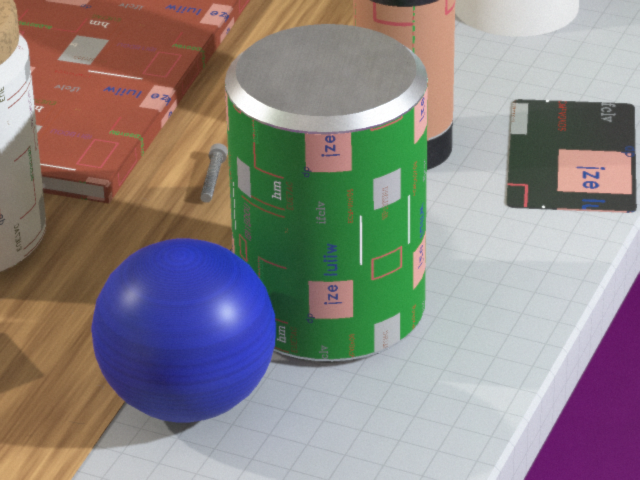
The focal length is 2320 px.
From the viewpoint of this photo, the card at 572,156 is 993 millimetres away.
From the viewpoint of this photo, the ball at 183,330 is 807 millimetres away.
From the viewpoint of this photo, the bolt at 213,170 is 978 millimetres away.
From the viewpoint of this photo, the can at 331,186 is 828 millimetres away.
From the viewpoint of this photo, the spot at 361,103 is 823 millimetres away.
